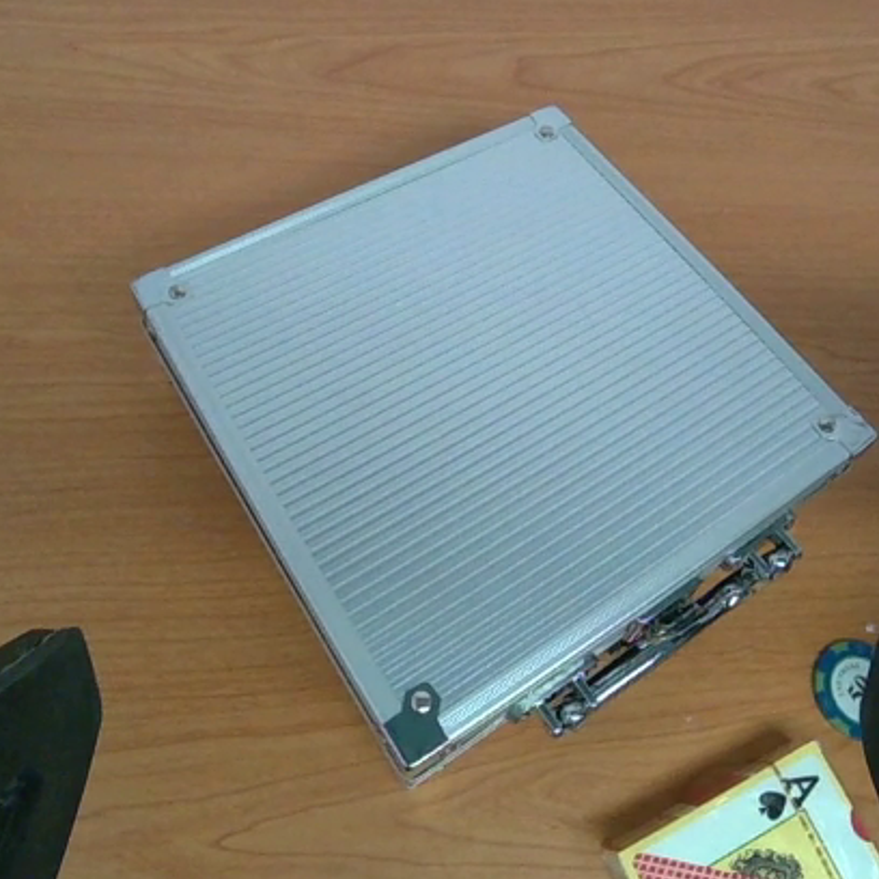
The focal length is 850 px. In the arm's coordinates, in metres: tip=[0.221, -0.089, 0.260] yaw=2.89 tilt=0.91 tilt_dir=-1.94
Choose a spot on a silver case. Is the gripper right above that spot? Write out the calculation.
Silver case: at (494, 416)
Where the gripper would land: (395, 757)
Offset right in the picture ~ 0.031 m
Offset up in the picture ~ 0.111 m
Picture right, in the arm's axes = (cos(yaw), sin(yaw)) = (cos(2.89), sin(2.89)) = (-0.969, 0.249)
Picture up, in the arm's axes = (-sin(yaw), cos(yaw)) = (-0.249, -0.969)
Move = offset right * picture right + offset up * picture up = 0.031 * (-0.969, 0.249) + 0.111 * (-0.249, -0.969) = (-0.058, -0.100) m
New position = tip + move = (0.221, -0.089) + (-0.058, -0.100) = (0.163, -0.189) m
Length of the move = sqrt((-0.058)**2 + (-0.100)**2) = 0.116 m
Lined up (within 0.02 m)? 0.116 >= 0.02, so no
